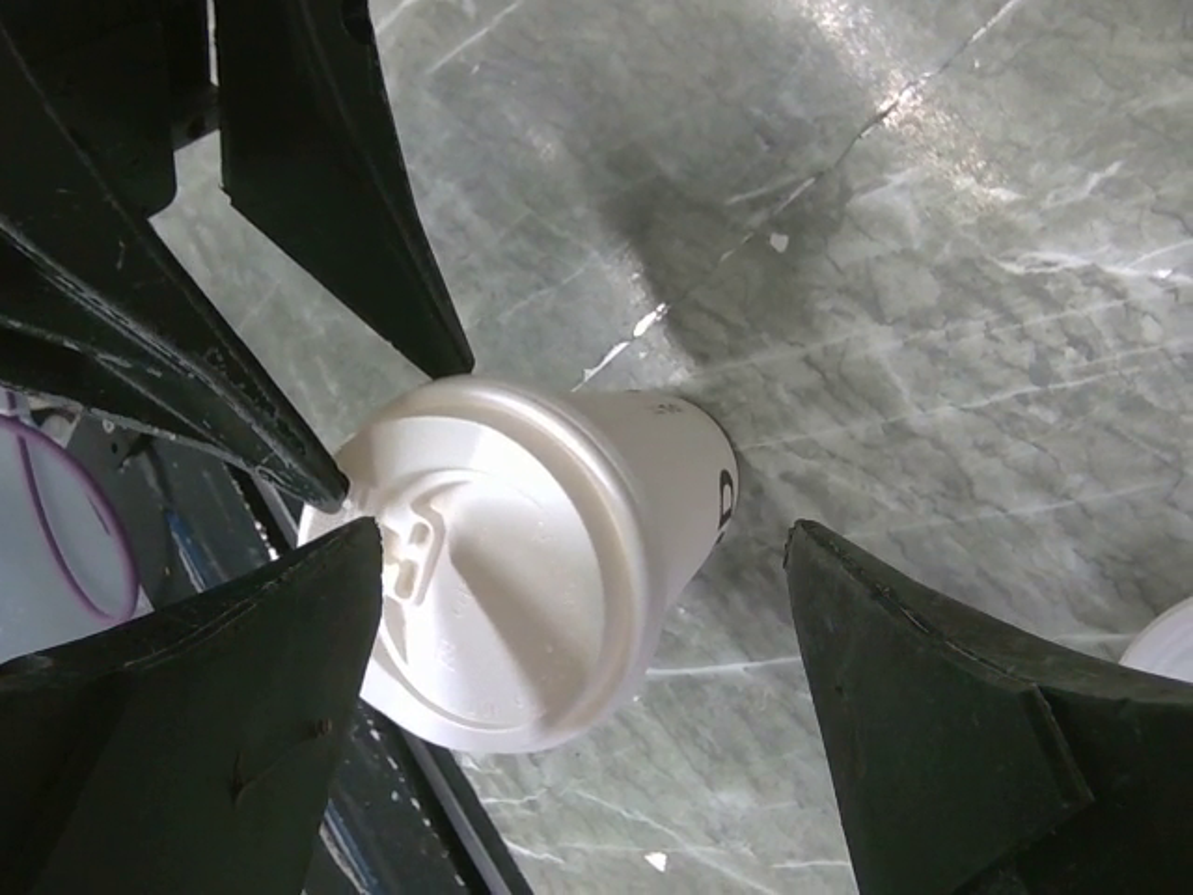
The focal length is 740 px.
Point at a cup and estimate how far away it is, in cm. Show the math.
Pixel: (548, 521)
Edges: (339, 451), (660, 627)
Size in the image = √((660 - 339)² + (627 - 451)²) = 366 px
Physical size ≈ 8.1 cm
Distance from the camera = focal length · physical size / size in the image = 740 · 8.1 / 366 = 16.4 cm
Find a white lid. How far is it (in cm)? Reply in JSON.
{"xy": [1162, 651], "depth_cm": 19.3}
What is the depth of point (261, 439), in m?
0.141
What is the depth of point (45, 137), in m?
0.103
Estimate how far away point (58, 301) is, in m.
0.130
